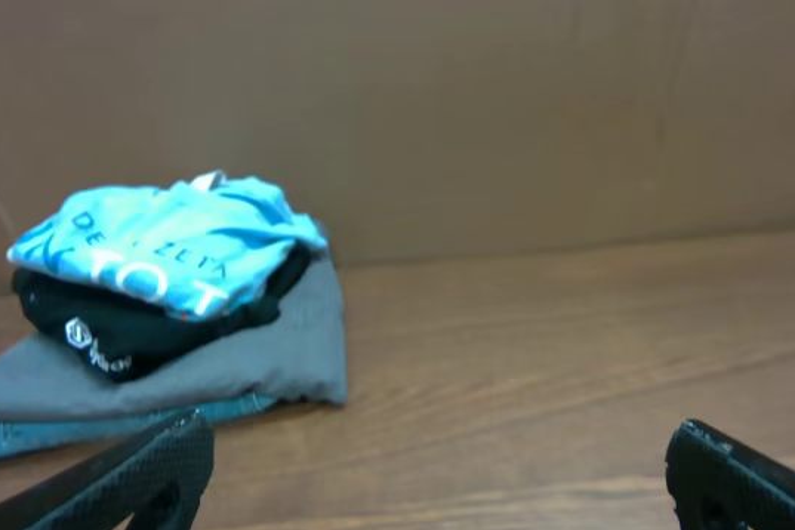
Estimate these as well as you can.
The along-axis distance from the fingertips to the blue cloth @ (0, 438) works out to 19.1cm.
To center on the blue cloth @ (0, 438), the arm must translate left.
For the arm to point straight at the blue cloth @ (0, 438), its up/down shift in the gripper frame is 19.9cm down.
